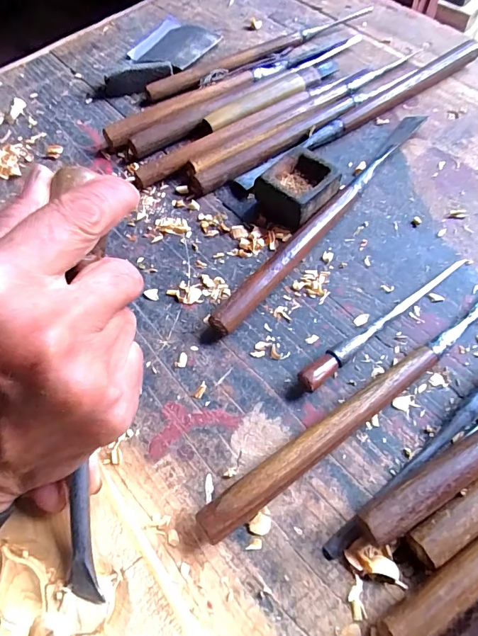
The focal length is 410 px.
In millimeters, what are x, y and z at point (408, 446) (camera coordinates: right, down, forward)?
(96, 73, 230)

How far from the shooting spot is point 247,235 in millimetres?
307

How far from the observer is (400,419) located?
0.238 m

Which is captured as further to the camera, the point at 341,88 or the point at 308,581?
the point at 341,88

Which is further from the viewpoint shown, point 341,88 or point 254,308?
point 341,88

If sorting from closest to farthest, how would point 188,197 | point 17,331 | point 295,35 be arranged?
point 17,331
point 188,197
point 295,35

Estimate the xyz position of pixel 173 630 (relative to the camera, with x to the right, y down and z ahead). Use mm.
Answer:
(-28, 133, 173)

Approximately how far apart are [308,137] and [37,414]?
299 mm

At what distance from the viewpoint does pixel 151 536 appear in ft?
0.700

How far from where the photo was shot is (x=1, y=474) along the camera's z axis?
159 millimetres

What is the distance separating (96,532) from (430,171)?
0.339 metres

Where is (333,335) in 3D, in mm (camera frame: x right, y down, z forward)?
(62, 11, 266)

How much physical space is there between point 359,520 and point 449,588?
0.153 feet

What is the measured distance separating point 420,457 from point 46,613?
196 mm

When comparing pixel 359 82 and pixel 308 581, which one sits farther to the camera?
pixel 359 82

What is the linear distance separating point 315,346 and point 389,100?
0.248 meters

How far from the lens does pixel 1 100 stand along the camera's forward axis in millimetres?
412

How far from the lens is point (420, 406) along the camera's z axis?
0.789 feet

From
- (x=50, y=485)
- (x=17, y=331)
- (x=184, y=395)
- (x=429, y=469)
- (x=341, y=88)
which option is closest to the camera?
(x=17, y=331)

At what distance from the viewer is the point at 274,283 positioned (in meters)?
0.276

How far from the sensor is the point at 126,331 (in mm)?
179

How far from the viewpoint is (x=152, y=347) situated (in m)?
0.268

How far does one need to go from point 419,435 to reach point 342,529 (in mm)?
69
